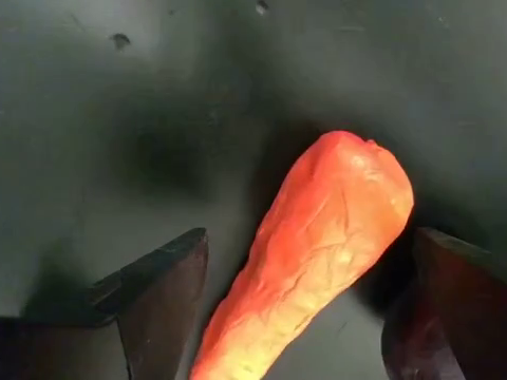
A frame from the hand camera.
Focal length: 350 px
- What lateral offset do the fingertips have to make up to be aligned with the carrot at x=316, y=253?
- 0.2 cm to the left
